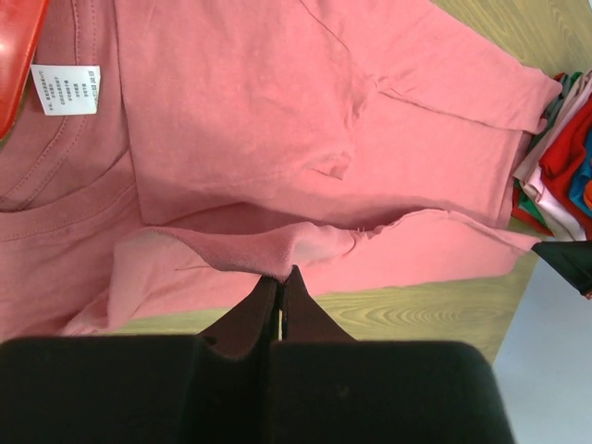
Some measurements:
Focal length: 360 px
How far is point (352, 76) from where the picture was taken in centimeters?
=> 30.7 cm
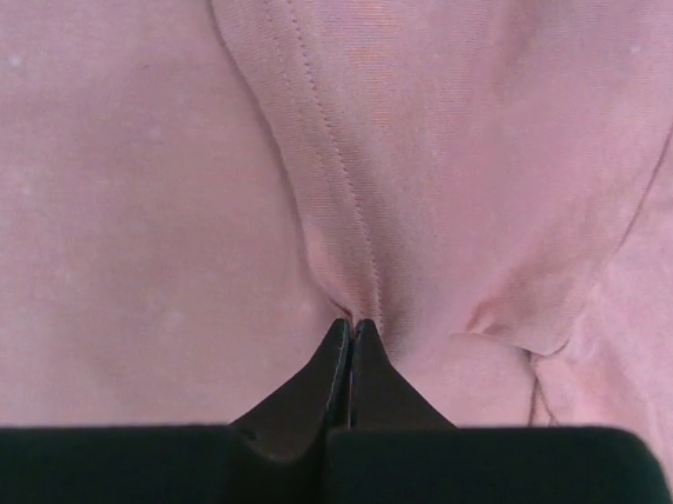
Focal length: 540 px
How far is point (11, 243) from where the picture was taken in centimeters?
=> 15.8 cm
